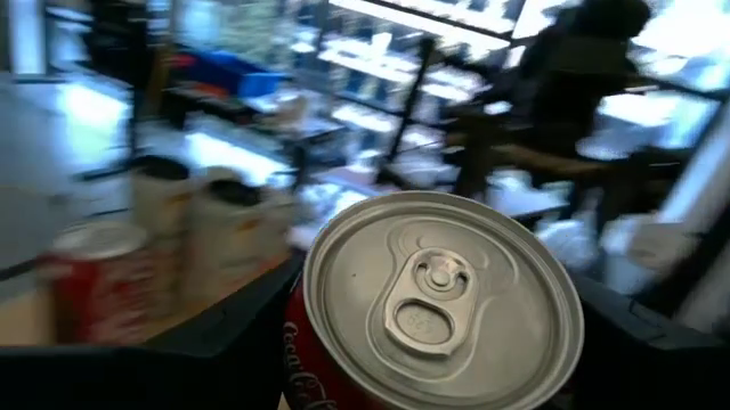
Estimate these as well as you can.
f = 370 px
Compute the norm of the vector from pixel [207, 134] to pixel [315, 112]. I need it in metres. No need to be exact. Number only.
0.7
What's the z-distance of pixel [207, 134] from the camera? I need it in metres. No need to be exact. Number only.
2.4
In terms of distance to the camera, which is greater: pixel [87, 82] or pixel [236, 316]?
pixel [87, 82]
What is the Euclidean distance between pixel [87, 82] and pixel [180, 235]? I need it in metres. No need to be exact. Number only.
3.8
Distance, pixel [48, 179] to pixel [236, 316]? I need it in metres. No need to be exact. Number only.
3.1
If I'm looking through this camera, how far away is pixel [48, 179]? I need it in metres. No need to be exact. Number only.
2.4
What distance separates pixel [315, 112] from the camera? I need it in metres. No need to be exact. Number only.
2.6
From the camera, how far is pixel [180, 235]? I need it in metres. No need to be exact. Number only.
0.3
